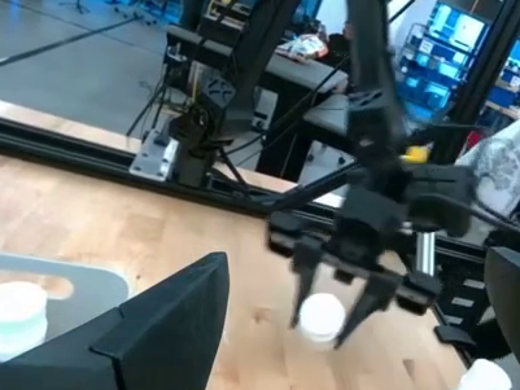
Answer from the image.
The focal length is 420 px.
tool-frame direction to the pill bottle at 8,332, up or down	down
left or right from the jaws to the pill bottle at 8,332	left
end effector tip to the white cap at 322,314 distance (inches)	11.1
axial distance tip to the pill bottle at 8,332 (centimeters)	10.9
